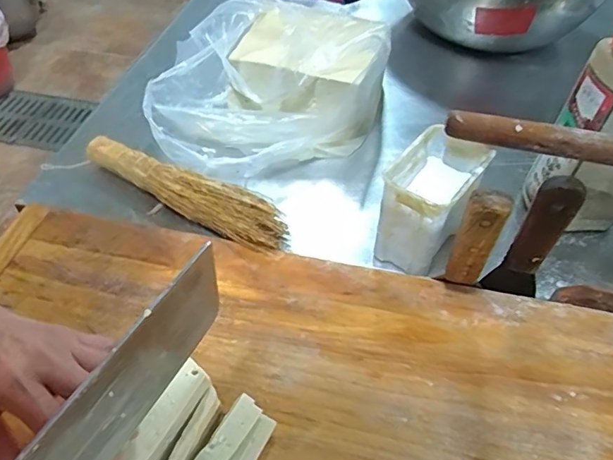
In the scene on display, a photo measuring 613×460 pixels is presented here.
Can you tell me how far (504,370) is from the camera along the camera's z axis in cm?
40.5

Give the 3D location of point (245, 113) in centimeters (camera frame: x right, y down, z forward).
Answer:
(-7.2, -13.5, 59.1)

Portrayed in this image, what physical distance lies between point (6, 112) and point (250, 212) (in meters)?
2.09

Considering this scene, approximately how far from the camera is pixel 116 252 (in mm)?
481

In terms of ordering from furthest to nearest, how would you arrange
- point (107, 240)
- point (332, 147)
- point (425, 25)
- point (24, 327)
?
point (425, 25)
point (332, 147)
point (107, 240)
point (24, 327)

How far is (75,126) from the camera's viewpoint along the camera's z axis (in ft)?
6.96

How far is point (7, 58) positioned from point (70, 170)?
2.13m

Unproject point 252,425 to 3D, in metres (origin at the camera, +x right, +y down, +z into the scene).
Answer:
(-0.039, 0.138, 0.354)

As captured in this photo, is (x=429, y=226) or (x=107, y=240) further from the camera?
(x=107, y=240)

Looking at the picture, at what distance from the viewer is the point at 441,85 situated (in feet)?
2.93

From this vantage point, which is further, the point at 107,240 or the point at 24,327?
the point at 107,240

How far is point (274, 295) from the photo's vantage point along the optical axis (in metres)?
0.45

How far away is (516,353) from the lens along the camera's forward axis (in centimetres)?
41.6

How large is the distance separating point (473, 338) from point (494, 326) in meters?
0.02

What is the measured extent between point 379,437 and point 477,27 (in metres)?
0.59

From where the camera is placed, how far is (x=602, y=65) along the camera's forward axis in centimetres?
43.5

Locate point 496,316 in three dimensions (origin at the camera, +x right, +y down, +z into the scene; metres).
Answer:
(0.164, 0.075, 0.439)

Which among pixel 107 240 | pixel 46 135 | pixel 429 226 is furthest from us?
pixel 46 135

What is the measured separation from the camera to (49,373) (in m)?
0.29

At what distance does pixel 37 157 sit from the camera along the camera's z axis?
6.356 feet

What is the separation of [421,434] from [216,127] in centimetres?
40.7

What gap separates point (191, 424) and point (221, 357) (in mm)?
71

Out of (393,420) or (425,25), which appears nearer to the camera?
(393,420)
